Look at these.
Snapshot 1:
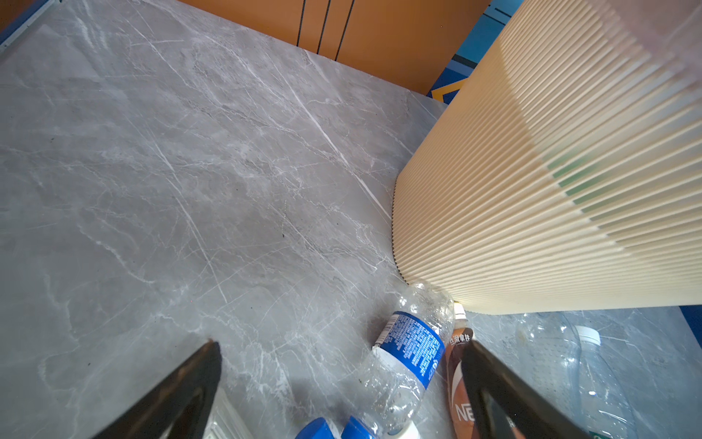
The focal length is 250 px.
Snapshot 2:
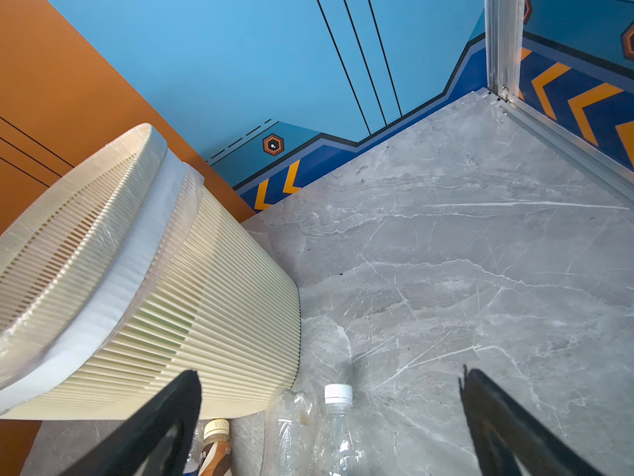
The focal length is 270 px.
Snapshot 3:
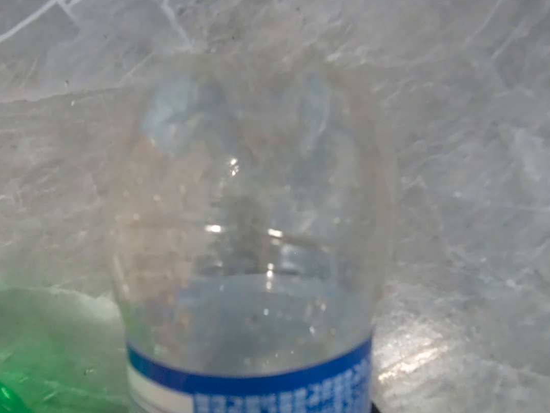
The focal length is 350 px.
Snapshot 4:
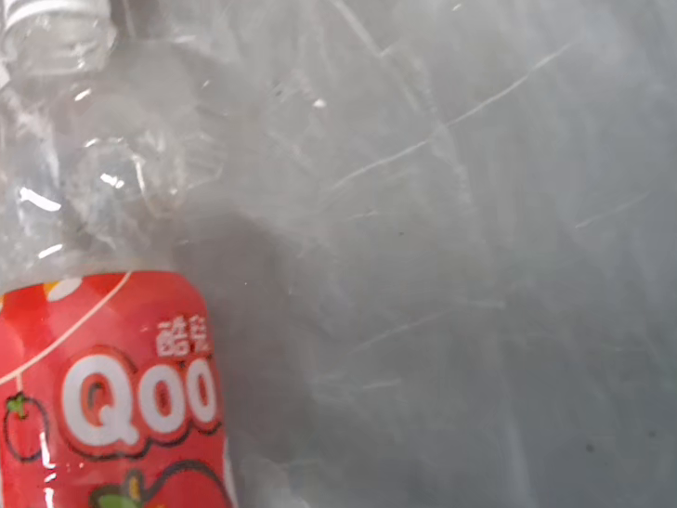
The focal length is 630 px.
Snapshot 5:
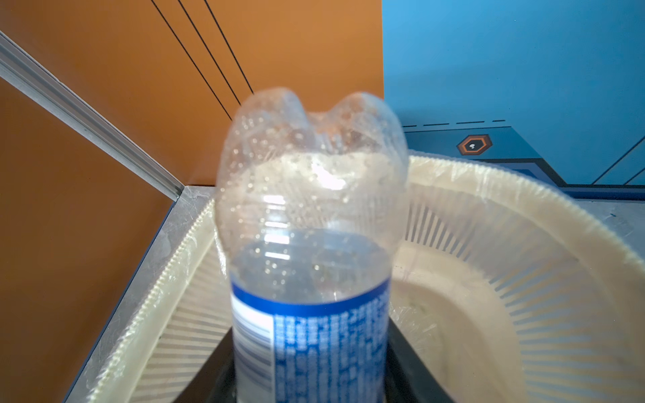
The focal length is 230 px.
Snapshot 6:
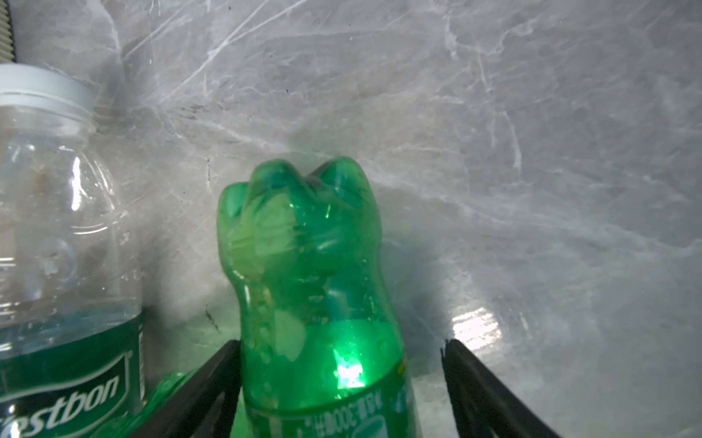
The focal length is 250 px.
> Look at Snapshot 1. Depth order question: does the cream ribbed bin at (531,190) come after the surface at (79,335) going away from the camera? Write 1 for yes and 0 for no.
0
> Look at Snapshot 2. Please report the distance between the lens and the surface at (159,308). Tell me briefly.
About 8.6 inches from the camera.
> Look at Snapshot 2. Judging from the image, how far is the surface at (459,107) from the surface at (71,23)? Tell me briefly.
25.0 inches or so.
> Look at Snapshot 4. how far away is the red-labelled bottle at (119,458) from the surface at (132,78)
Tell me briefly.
Around 4.7 inches, point to point.
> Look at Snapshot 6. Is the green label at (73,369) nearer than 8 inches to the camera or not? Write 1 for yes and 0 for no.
1
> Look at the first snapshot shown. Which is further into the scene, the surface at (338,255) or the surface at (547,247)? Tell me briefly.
the surface at (338,255)
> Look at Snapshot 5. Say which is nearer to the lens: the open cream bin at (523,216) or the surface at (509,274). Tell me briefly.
The open cream bin at (523,216), it seems.
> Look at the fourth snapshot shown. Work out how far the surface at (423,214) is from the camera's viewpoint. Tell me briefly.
7.5 inches.
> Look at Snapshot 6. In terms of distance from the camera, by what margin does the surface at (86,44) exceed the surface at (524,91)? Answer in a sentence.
The surface at (86,44) is farther by 1.7 inches.
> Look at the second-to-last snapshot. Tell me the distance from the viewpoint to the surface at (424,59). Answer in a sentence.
Its depth is about 10.8 inches.
